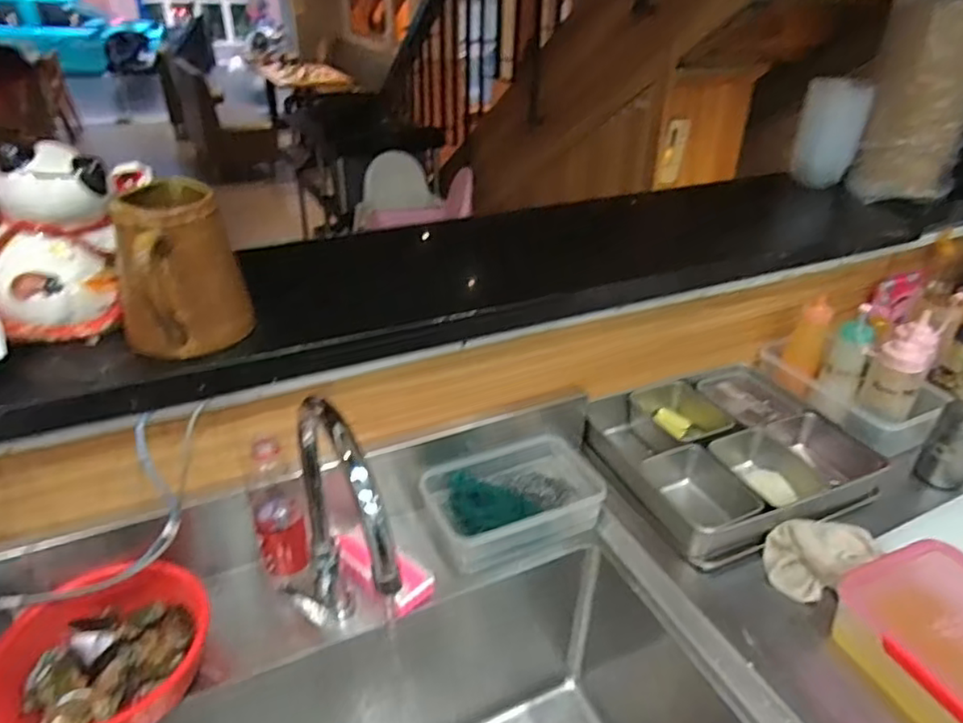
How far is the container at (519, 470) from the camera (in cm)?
85.4
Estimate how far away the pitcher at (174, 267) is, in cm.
63.7
